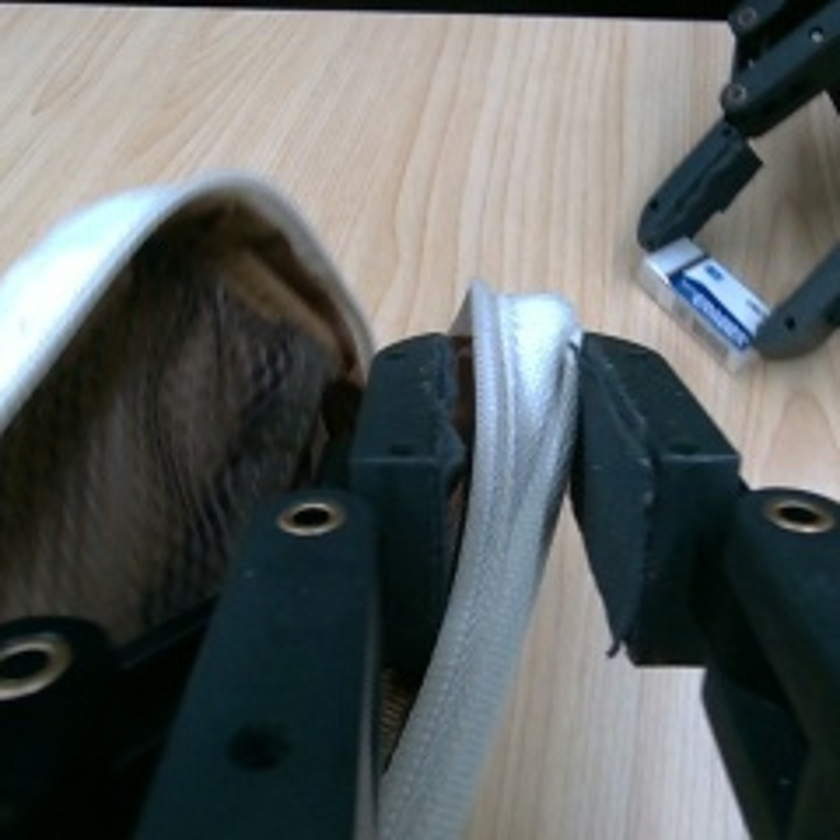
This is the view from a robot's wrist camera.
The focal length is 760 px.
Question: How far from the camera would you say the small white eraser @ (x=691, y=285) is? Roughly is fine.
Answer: 9 inches

